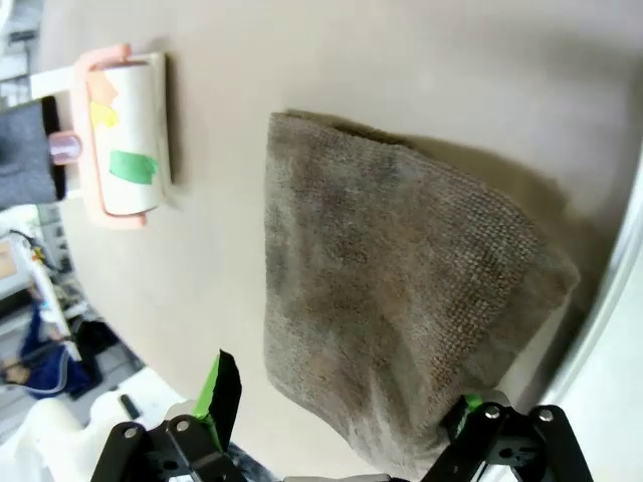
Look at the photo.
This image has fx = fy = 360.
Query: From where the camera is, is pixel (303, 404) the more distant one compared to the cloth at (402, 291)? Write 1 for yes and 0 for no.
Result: 1
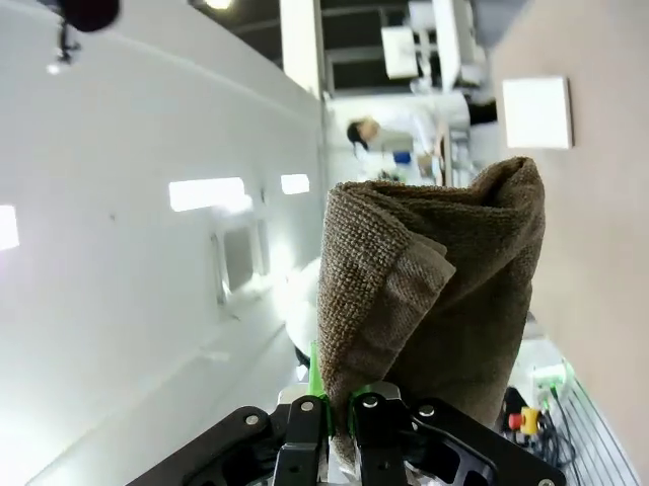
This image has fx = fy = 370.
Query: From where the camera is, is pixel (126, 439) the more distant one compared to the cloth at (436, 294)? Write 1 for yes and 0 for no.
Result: 1
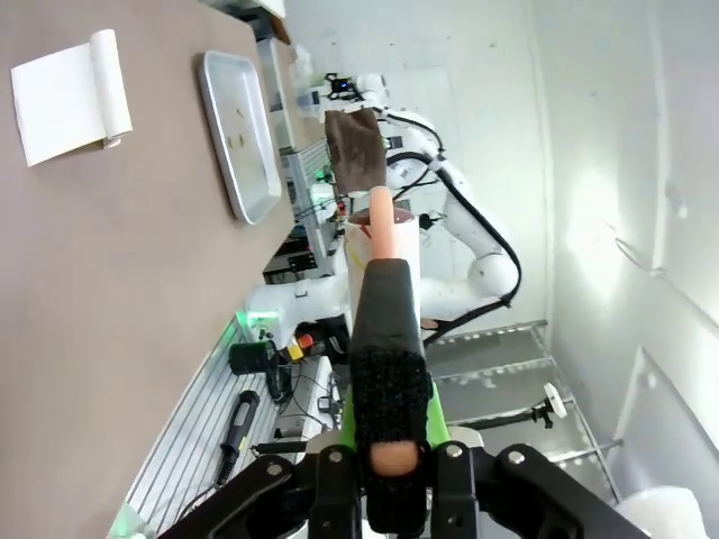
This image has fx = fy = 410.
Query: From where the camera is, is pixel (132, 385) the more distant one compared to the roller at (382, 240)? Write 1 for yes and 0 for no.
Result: 1
